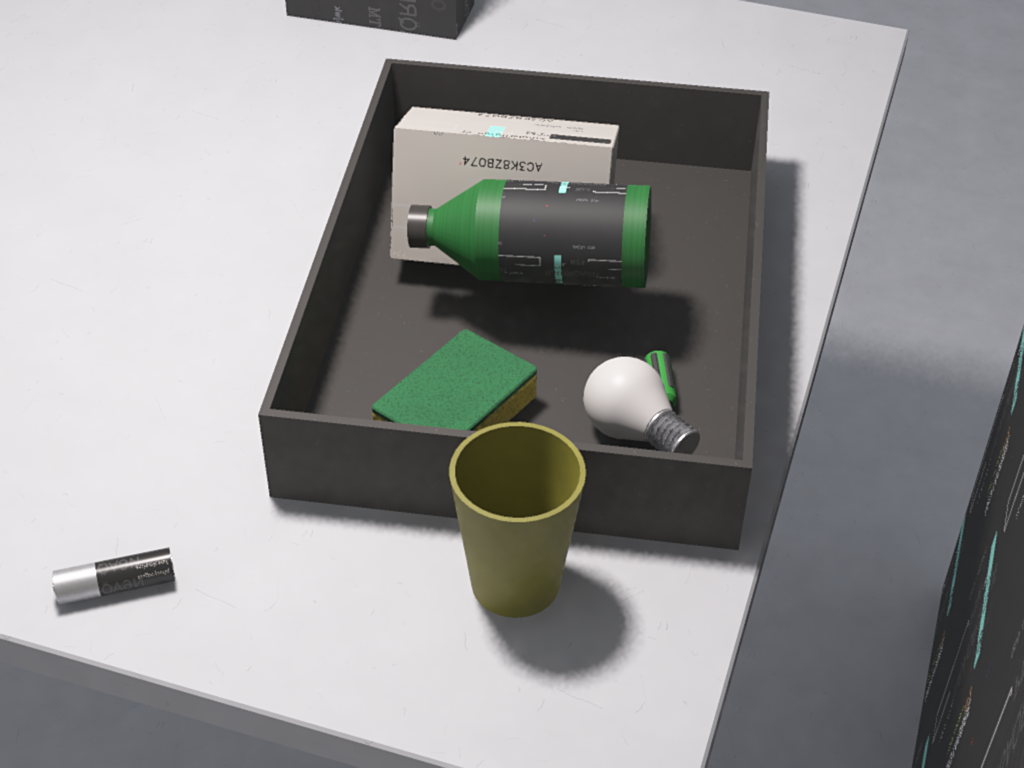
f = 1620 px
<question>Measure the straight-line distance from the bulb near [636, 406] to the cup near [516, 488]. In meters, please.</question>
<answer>0.110 m</answer>
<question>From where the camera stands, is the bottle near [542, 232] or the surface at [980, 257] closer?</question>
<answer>the bottle near [542, 232]</answer>
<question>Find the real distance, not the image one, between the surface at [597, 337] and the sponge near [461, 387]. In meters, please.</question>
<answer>0.131 m</answer>
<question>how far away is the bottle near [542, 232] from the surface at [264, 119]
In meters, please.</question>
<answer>0.367 m</answer>
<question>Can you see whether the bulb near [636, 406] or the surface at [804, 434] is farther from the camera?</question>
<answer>the surface at [804, 434]</answer>
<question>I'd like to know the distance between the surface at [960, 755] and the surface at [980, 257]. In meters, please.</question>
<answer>1.255 m</answer>
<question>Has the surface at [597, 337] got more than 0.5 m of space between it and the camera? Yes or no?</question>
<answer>yes</answer>
